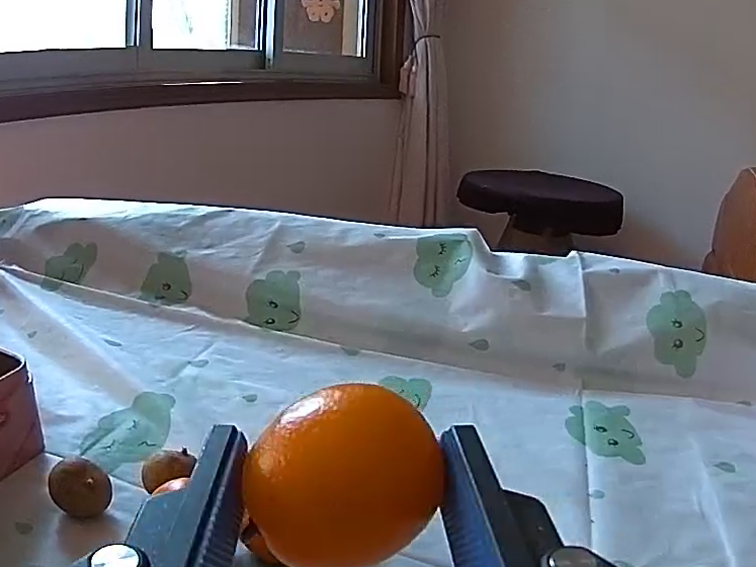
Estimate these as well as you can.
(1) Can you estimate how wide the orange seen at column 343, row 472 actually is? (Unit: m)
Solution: Around 0.036 metres
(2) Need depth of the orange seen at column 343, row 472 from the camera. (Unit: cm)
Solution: Around 10.2 centimetres
